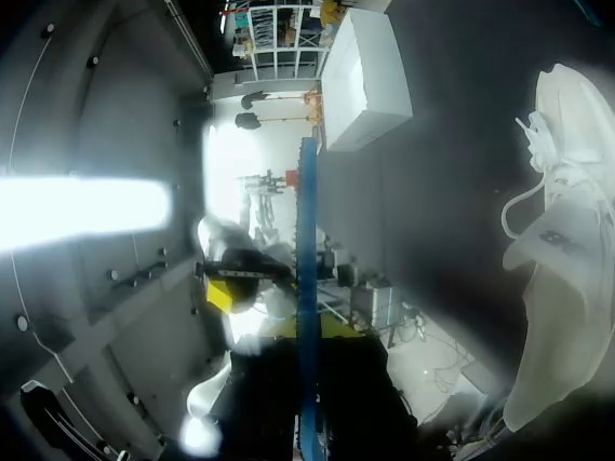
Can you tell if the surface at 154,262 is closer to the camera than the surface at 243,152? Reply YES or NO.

YES

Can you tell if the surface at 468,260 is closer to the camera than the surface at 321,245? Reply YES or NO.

YES

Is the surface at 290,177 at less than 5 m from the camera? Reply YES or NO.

YES

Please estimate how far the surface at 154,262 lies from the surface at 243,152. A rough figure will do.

2.8 m

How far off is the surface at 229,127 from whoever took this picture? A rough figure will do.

4.4 m

